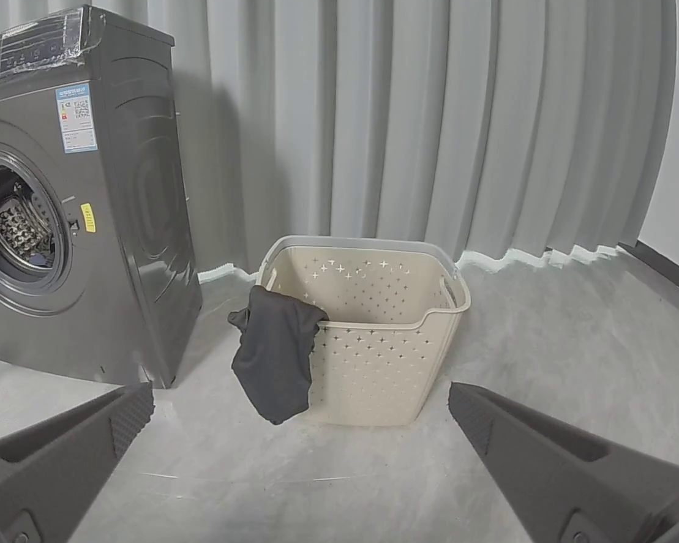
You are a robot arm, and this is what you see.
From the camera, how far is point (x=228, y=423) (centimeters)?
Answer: 69.3
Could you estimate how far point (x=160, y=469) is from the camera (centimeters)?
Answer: 56.5
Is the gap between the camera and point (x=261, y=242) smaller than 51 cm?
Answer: No.
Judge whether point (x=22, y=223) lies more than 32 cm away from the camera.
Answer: Yes.
